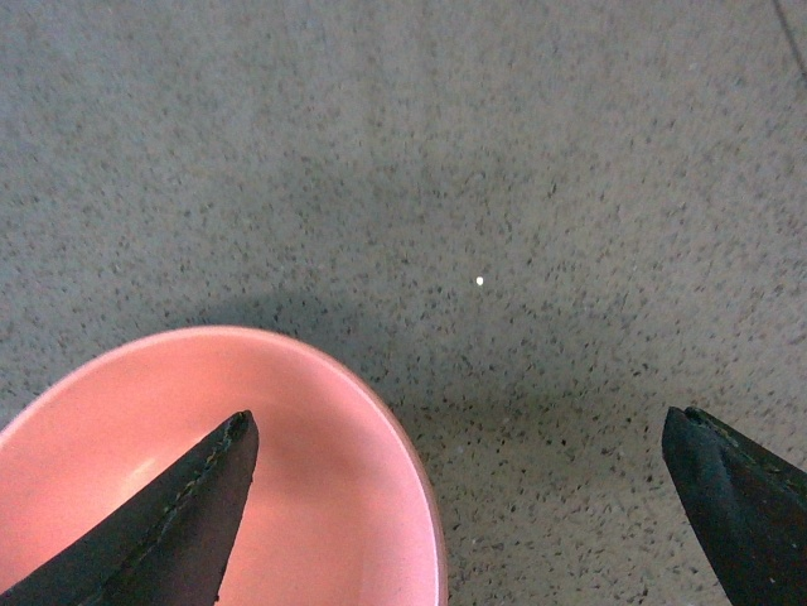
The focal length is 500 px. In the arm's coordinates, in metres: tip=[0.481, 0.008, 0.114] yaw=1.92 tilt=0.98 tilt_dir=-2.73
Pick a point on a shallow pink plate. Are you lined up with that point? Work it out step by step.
Shallow pink plate: pixel (341, 527)
Going straight down, the gripper lands at: (444, 480)
Offset right in the image ≈ -0.036 m
Offset up in the image ≈ -0.017 m
Image right, in the arm's axes = (cos(yaw), sin(yaw)) = (cos(1.92), sin(1.92)) = (-0.342, 0.940)
Image up, in the arm's axes = (-sin(yaw), cos(yaw)) = (-0.940, -0.342)
Move = offset right × image right + offset up × image up = -0.036 × (-0.342, 0.940) + (-0.017) × (-0.940, -0.342) = (0.028, -0.028) m
Goal = tip + move = (0.481, 0.008) + (0.028, -0.028) = (0.509, -0.020) m
Distance to move = √(0.028² + (-0.028)²) = 0.040 m
Lined up (within 0.02 m)? 0.040 ≥ 0.02, so no
